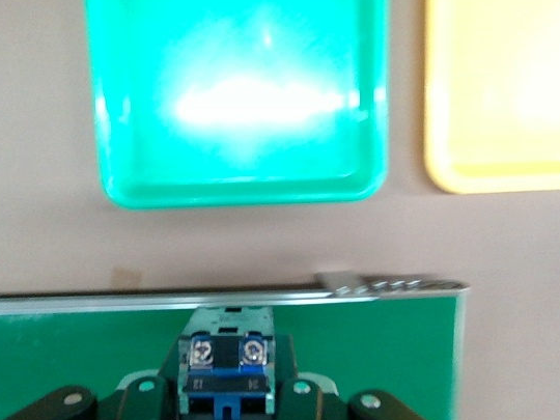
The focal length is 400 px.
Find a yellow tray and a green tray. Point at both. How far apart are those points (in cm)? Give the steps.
Yellow tray: at (510, 22), depth ≈ 36.3 cm
Green tray: at (241, 70), depth ≈ 36.3 cm
Offset across the image ≈ 25.0 cm
Depth offset = 36.3 - 36.3 = 0.0 cm
Distance = √(offset across the image² + depth offset²) = √(25.0² + 0.0²) = 25.0 cm
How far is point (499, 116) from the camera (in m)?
0.376
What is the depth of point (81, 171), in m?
0.373
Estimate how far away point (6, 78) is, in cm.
35.8
